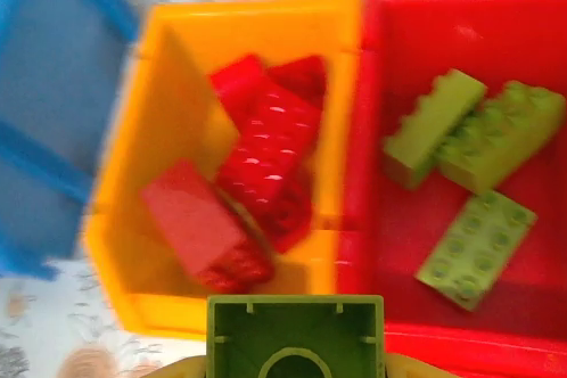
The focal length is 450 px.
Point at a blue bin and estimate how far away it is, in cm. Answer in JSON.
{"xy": [26, 43], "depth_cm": 24.5}
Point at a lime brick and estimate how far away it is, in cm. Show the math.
Position in the image: (471, 254)
Edge pixels: (444, 295), (508, 198)
Apparent size = √((508 − 444)² + (295 − 198)²) = 116 px
True size ≈ 6.3 cm
Depth = focal length × true size / apparent size = 450 × 6.3 / 116 = 24.4 cm
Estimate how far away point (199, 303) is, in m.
0.223
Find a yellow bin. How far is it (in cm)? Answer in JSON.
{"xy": [173, 120], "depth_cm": 26.3}
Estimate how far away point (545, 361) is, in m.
0.184
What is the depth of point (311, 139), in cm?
22.8
